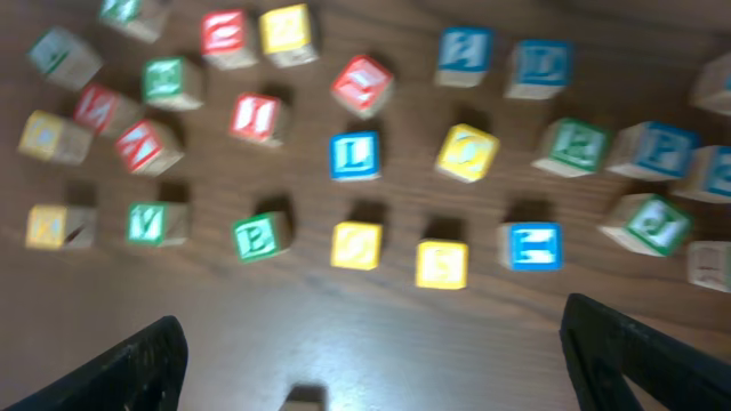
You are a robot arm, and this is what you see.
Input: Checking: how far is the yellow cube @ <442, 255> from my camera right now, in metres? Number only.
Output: 0.25
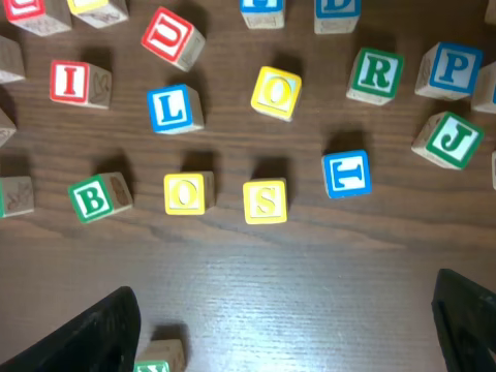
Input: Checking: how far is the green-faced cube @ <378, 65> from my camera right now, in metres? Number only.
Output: 0.23
